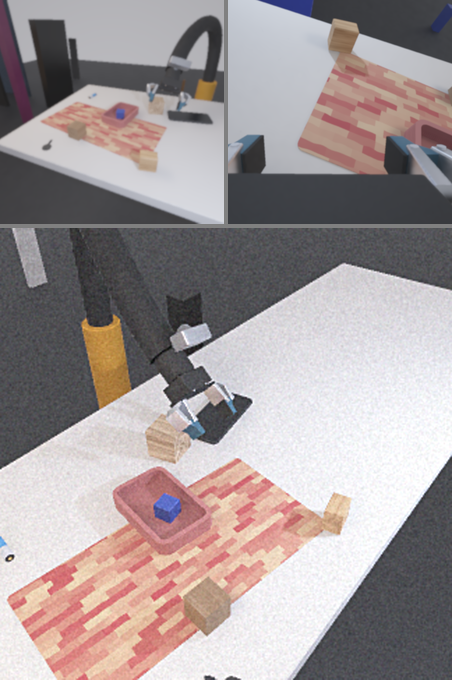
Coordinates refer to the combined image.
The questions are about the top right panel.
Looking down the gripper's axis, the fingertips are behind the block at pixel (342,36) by 0.19 m.
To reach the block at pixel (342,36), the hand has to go right.
